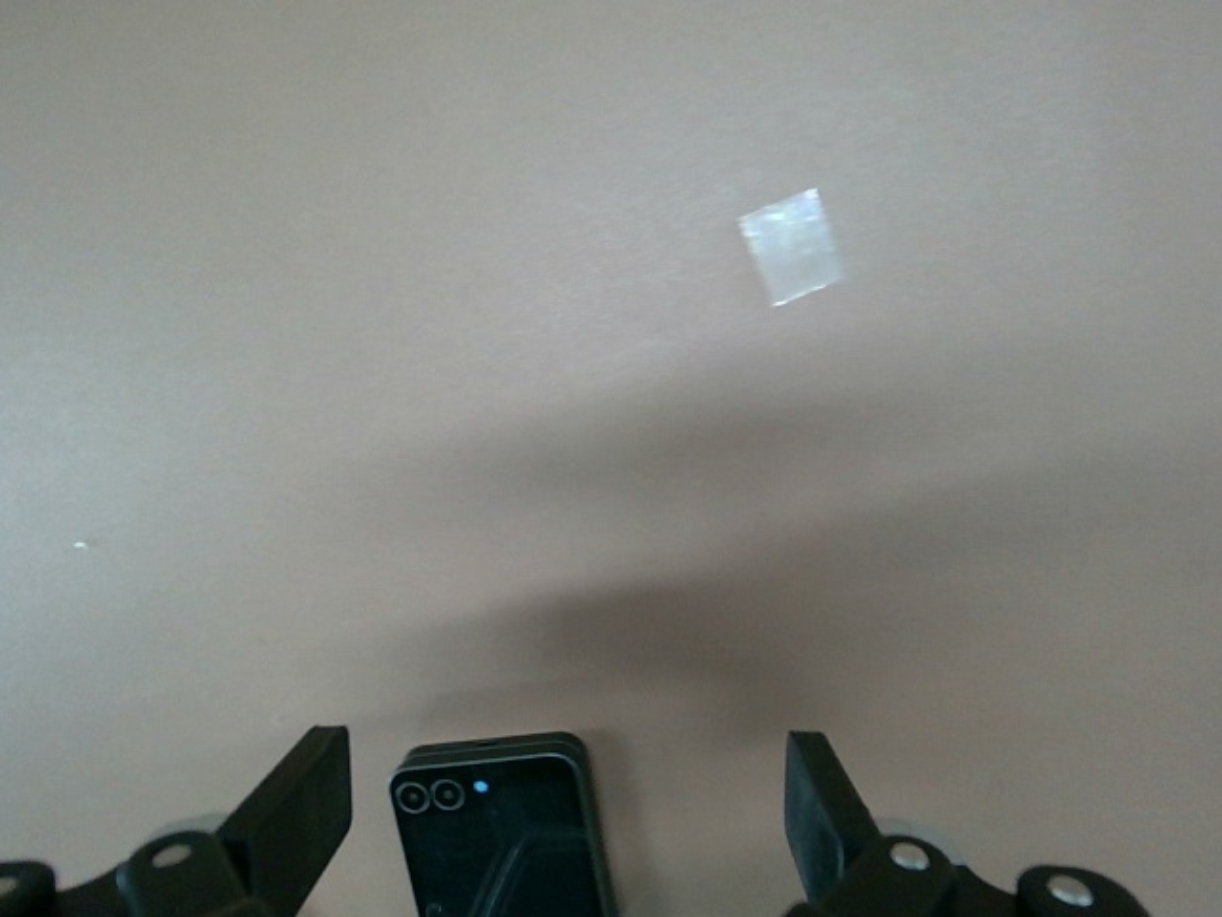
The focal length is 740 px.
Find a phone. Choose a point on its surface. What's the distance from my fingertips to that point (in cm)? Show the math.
Where the fingertips would meet: at (570, 746), depth ≈ 16.4 cm
Phone: at (493, 812), depth ≈ 26.4 cm
Forward = object depth − fingertip depth = 26.4 − 16.4 = 10.0 cm
Right of the fingertips ≈ -3.4 cm
Down from the fingertips ≈ 6.2 cm
Total distance = √(forward² + right² + down²) = √(10.0² + (-3.4)² + 6.2²) = 12.2 cm
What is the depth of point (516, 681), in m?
0.270
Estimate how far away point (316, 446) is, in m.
0.261
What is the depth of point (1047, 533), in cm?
24.1
